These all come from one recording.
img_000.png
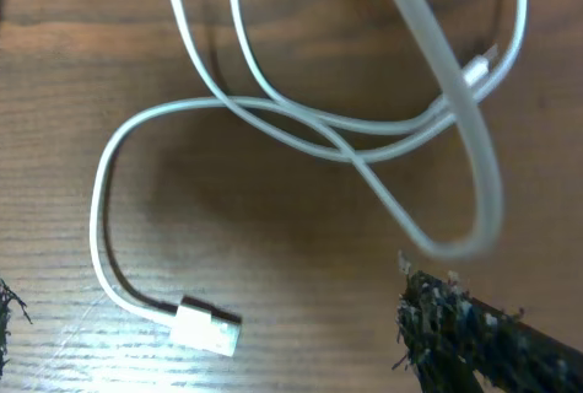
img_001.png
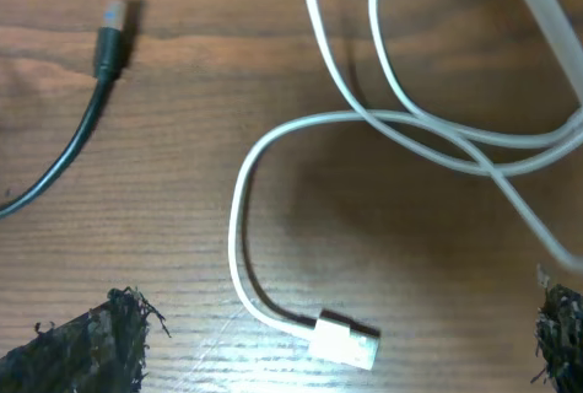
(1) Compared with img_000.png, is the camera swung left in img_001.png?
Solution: yes
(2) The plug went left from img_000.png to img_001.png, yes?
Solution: no
